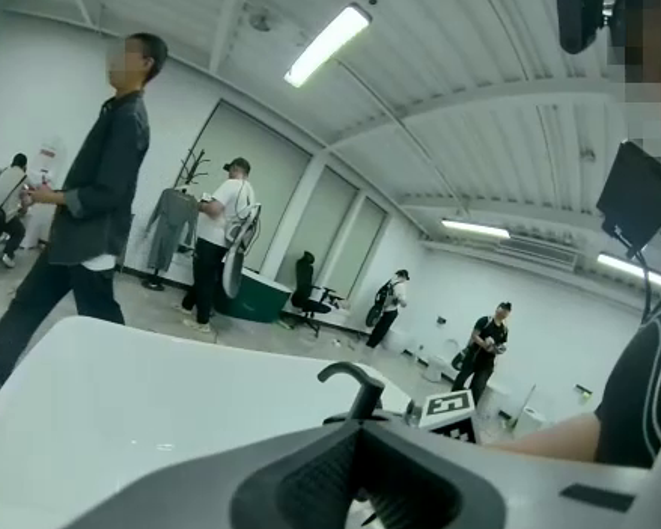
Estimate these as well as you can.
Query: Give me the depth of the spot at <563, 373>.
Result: 2.03 metres.
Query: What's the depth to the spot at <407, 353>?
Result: 4.17 metres.
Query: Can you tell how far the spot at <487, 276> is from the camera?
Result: 3.54 metres.
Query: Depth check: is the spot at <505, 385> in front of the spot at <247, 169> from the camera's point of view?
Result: No.
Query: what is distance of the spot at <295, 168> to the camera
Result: 3.29 metres.
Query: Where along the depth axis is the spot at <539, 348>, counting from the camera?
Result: 2.45 metres.
